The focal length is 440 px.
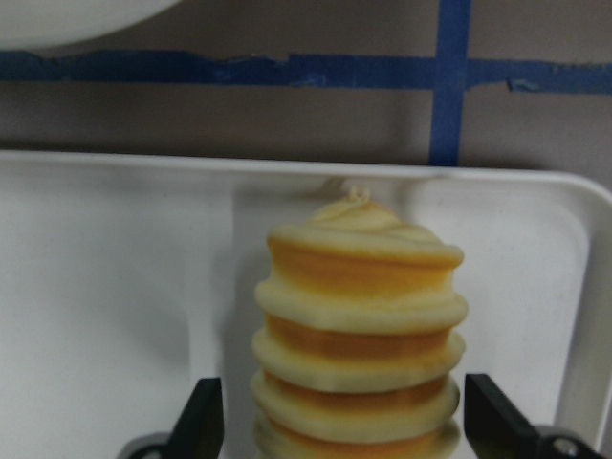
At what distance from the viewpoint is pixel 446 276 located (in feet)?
0.401

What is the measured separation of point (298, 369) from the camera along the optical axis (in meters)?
0.119

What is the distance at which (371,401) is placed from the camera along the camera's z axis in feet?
0.392

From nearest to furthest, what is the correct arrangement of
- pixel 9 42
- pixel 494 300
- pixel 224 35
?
pixel 9 42, pixel 224 35, pixel 494 300

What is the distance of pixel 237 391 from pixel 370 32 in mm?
134

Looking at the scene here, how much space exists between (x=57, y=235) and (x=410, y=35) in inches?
5.32

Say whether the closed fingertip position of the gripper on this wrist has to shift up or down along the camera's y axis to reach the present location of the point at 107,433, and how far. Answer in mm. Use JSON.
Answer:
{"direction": "down", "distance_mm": 22}

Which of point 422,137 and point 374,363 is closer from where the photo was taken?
point 374,363

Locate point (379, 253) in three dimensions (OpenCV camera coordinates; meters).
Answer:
(0.018, 0.006, 0.115)

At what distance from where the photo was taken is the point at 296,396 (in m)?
0.123

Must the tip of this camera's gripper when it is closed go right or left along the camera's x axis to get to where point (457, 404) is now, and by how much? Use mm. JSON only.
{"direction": "right", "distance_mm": 33}

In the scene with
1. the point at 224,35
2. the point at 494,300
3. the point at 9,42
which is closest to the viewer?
the point at 9,42

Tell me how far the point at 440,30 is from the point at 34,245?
153 millimetres

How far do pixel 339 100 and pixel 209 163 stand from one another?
0.046 meters

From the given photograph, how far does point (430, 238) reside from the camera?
0.138 meters

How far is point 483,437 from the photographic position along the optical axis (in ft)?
0.431

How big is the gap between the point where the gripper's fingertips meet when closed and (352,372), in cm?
4.9

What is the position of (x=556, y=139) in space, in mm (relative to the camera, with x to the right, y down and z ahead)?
(82, -30, 147)

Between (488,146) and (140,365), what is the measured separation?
0.146m

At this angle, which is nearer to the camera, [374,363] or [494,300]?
[374,363]

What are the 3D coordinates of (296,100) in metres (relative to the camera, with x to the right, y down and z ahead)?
(-0.004, -0.042, 0.144)

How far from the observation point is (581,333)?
160 millimetres

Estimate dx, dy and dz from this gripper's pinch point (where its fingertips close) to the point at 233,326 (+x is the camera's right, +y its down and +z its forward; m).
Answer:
(-0.039, -0.022, 0.002)

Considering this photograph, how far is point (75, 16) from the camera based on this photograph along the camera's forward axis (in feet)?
0.393

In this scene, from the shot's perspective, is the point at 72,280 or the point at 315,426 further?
the point at 72,280

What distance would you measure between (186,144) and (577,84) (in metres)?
0.128

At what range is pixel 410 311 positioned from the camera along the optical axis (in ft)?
0.380
